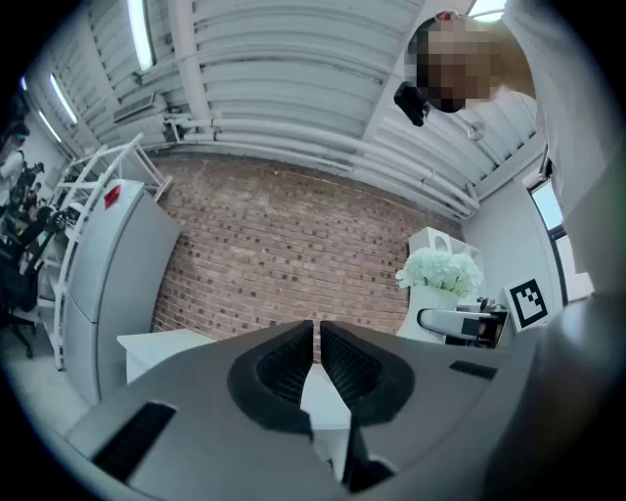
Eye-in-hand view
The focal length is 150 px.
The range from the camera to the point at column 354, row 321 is 106.3 centimeters.
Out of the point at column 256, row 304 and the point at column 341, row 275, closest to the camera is the point at column 256, row 304.
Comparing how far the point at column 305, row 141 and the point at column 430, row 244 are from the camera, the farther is the point at column 305, row 141.
